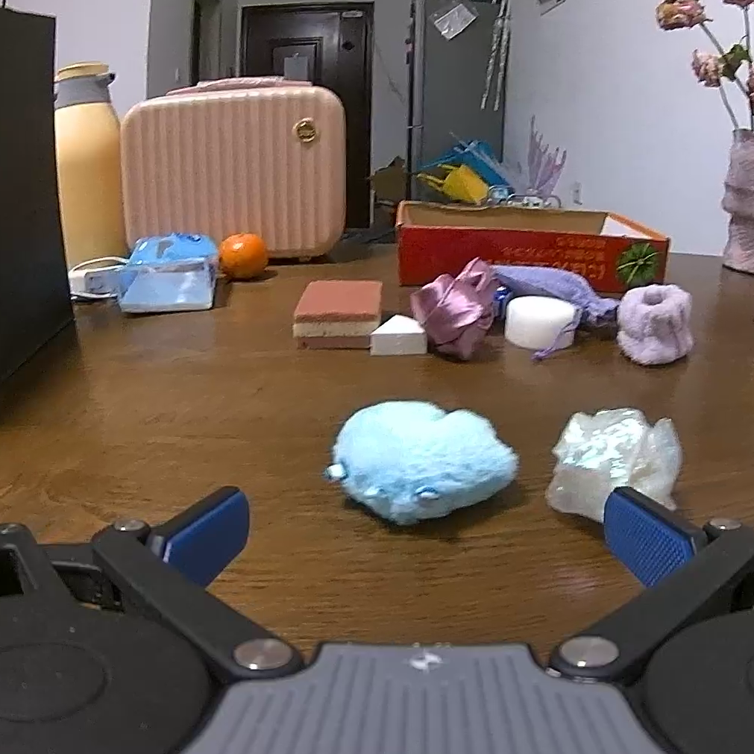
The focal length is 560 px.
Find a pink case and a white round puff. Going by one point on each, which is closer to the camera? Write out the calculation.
Pink case: at (233, 170), depth ≈ 66.4 cm
White round puff: at (539, 321), depth ≈ 46.1 cm
Comparison: 46.1 < 66.4
Closer: white round puff
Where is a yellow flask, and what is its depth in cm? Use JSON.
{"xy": [84, 170], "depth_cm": 63.6}
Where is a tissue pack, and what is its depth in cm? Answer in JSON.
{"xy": [166, 282], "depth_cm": 52.3}
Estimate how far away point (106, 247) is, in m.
0.693
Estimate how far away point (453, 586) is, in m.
0.221
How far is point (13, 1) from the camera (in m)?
1.965
